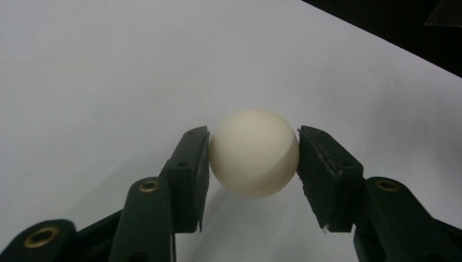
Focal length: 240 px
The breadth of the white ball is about 0.033 m.
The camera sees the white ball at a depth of 0.077 m.
